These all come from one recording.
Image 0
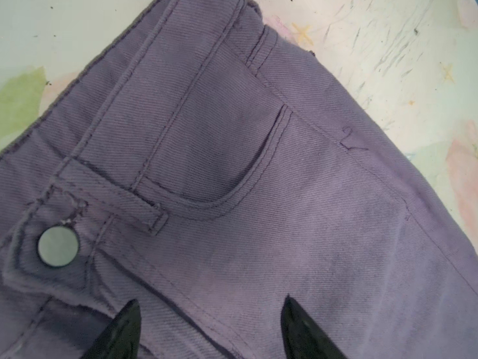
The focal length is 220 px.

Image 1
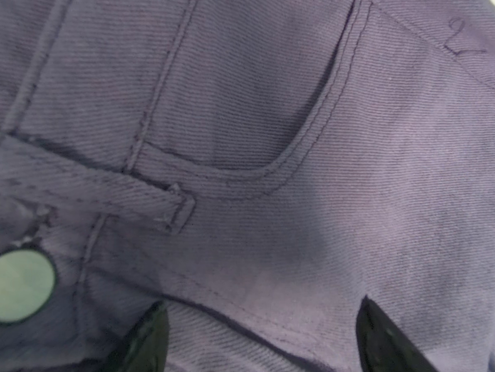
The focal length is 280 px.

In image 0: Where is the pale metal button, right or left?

Left.

